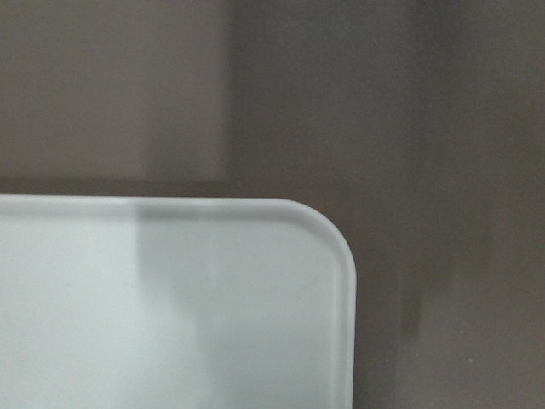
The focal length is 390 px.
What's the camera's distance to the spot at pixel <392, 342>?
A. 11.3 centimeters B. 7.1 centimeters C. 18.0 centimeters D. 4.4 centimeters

C

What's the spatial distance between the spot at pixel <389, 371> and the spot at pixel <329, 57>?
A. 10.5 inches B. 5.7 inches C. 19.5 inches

B

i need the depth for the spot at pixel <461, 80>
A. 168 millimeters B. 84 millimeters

A

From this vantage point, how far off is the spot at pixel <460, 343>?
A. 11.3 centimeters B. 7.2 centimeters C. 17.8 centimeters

C

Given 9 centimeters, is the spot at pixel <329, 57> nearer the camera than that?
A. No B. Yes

A

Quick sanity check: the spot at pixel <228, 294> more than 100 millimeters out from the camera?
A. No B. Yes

B

